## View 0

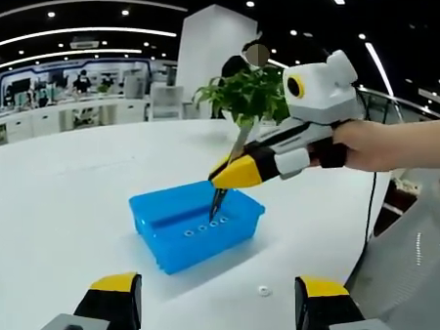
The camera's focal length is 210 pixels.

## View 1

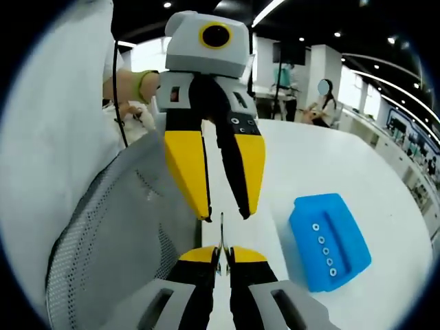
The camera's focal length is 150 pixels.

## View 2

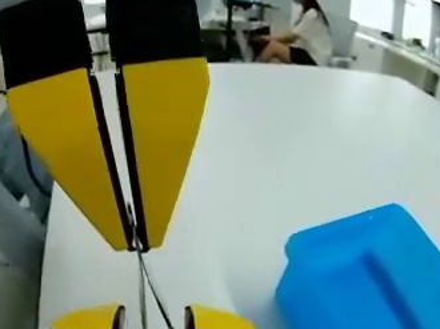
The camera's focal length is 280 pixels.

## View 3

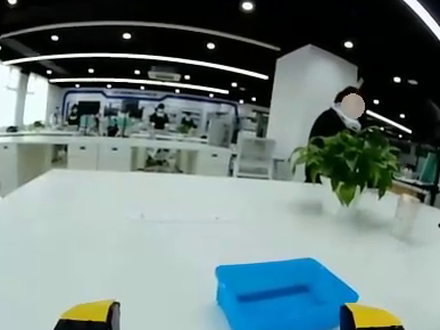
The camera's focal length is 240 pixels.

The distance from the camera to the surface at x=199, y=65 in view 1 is 10.2 centimetres.
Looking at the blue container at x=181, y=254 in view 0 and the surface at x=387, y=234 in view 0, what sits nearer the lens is the blue container at x=181, y=254 in view 0.
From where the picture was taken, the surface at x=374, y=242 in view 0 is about 28.8 centimetres away.
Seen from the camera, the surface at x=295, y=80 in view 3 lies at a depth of 327.9 centimetres.
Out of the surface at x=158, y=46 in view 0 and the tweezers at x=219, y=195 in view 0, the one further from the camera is the surface at x=158, y=46 in view 0.
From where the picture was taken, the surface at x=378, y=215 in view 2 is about 19.0 centimetres away.
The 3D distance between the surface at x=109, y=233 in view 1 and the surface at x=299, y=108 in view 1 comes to 493.7 centimetres.
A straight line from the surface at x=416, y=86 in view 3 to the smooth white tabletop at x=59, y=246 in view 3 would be 469.8 centimetres long.
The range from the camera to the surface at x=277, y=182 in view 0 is 52.3 centimetres.
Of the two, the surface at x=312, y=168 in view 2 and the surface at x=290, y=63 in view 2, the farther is the surface at x=290, y=63 in view 2.
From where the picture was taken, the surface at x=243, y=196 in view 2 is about 27.0 centimetres away.
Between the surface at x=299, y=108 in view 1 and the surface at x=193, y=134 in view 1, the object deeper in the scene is the surface at x=299, y=108 in view 1.
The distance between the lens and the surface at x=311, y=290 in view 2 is 14.2 centimetres.
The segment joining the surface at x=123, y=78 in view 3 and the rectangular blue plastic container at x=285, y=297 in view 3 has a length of 579.3 centimetres.
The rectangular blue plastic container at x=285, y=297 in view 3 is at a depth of 31.3 centimetres.
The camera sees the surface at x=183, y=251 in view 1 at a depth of 22.3 centimetres.
